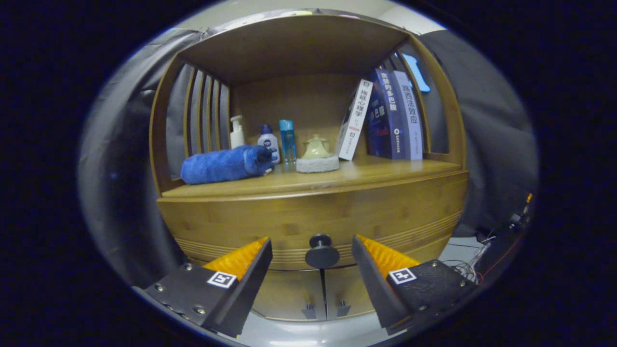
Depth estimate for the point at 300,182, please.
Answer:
19.5 cm.
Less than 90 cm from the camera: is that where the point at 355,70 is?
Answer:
Yes.
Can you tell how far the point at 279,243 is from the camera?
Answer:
17.9 cm.
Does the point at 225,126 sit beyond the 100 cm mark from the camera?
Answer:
No.
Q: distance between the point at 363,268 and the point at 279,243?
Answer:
11.3 cm.
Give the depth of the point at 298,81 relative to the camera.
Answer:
45.9 cm.
